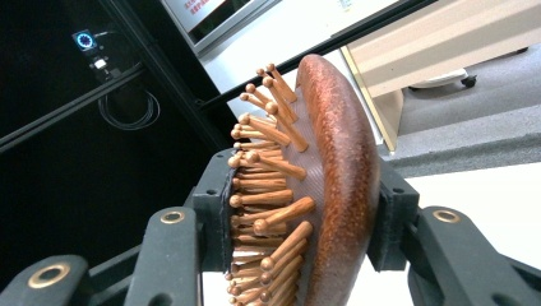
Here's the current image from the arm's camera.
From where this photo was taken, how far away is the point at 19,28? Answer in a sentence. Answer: From where the picture was taken, the point at 19,28 is about 1041 millimetres away.
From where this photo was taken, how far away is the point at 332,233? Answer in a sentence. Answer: From where the picture was taken, the point at 332,233 is about 66 millimetres away.
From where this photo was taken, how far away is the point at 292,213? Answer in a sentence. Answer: From where the picture was taken, the point at 292,213 is about 78 millimetres away.
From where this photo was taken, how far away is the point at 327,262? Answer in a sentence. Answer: From where the picture was taken, the point at 327,262 is about 67 millimetres away.
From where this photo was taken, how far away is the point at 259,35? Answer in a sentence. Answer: From where the picture was taken, the point at 259,35 is about 1313 millimetres away.
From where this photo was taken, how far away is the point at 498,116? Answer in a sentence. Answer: From where the picture was taken, the point at 498,116 is about 1211 millimetres away.
